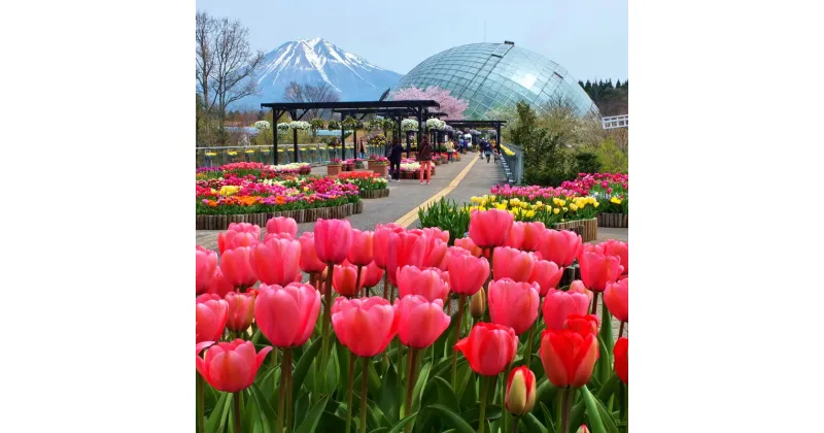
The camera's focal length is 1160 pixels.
Is the tulip bud at [520, 391] more than 0.2 feet in width?
a) Yes
b) No
b) No
Quick one: the tulip bud at [520, 391] or the red tulip at [231, 365], which is bigger?
a) the tulip bud
b) the red tulip
b) the red tulip
